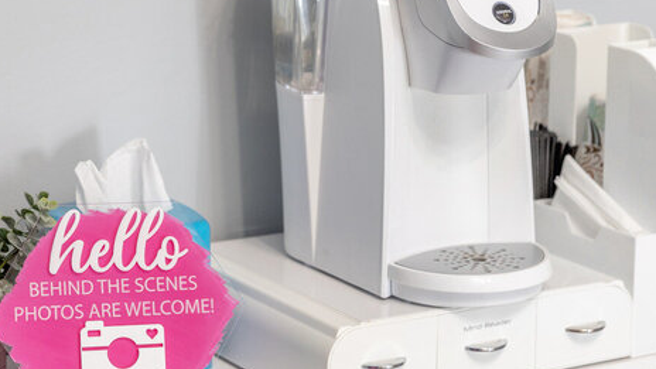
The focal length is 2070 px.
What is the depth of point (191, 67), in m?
1.916
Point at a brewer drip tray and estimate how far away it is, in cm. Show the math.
Position in the image: (471, 274)
Opposite edges: (389, 280), (549, 269)
Size in the image = sqrt((549 - 389)**2 + (280 - 269)**2) = 160 px
Physical size ~ 13.3 cm
Distance = focal length * physical size / size in the image = 2070 * 13.3 / 160 = 172.1 cm
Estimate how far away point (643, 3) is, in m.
2.182
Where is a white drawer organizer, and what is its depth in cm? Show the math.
Position in the image: (405, 334)
Opposite edges: (229, 328), (631, 337)
Size in the image = sqrt((631 - 229)**2 + (337 - 328)**2) = 402 px
Physical size ~ 33.8 cm
Distance = focal length * physical size / size in the image = 2070 * 33.8 / 402 = 174.0 cm
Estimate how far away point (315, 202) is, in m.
1.823
